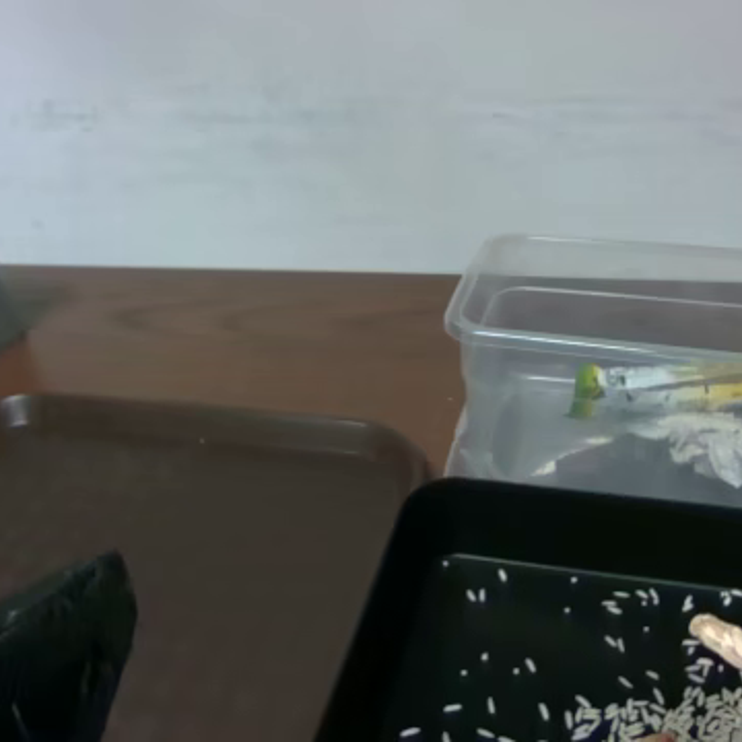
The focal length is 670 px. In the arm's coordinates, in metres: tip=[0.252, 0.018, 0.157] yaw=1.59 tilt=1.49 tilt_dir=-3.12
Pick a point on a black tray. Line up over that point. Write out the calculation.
Black tray: pixel (681, 549)
Going straight down, the gripper lands: below the picture
Offset right in the picture ≈ 0.094 m
Offset up in the picture ≈ 0.156 m
Picture right, in the arm's axes = (cos(yaw), sin(yaw)) = (cos(1.59), sin(1.59)) = (-0.019, 1.000)
Picture up, in the arm's axes = (-sin(yaw), cos(yaw)) = (-1.000, -0.019)
Move = offset right × picture right + offset up × picture up = 0.094 × (-0.019, 1.000) + 0.156 × (-1.000, -0.019) = (-0.158, 0.091) m
New position = tip + move = (0.252, 0.018) + (-0.158, 0.091) = (0.094, 0.109) m
Distance to move = √((-0.158)² + 0.091²) = 0.182 m
Lined up before the move (within 0.02 m)? 0.182 ≥ 0.02, so no
